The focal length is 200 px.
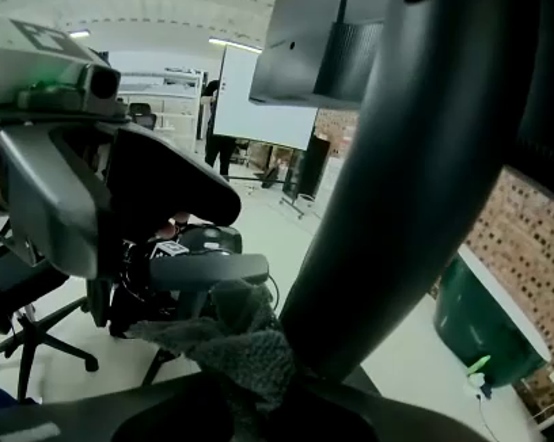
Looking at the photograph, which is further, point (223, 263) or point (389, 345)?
point (389, 345)

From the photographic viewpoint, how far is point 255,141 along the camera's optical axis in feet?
7.346

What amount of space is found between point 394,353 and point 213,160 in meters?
2.379

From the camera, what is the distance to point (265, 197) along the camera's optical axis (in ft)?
10.401

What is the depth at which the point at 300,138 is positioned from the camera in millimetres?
2473

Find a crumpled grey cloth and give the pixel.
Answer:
(250, 357)

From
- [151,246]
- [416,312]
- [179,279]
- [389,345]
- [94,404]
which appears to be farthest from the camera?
[416,312]

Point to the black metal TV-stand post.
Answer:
(401, 166)

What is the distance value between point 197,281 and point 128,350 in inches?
29.79

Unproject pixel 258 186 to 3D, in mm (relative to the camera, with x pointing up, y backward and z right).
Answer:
(614, -3644, -315)

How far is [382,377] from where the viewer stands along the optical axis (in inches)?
37.19

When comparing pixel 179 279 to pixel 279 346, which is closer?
pixel 279 346

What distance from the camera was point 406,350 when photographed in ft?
3.804

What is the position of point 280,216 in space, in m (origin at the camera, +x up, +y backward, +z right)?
(0.061, -2.574, 0.043)

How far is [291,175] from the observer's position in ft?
10.928

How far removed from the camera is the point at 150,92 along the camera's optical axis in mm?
3485

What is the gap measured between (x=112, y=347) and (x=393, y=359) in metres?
1.636

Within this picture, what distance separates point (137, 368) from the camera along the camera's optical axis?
58.8cm

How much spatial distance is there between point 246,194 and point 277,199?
47.9cm
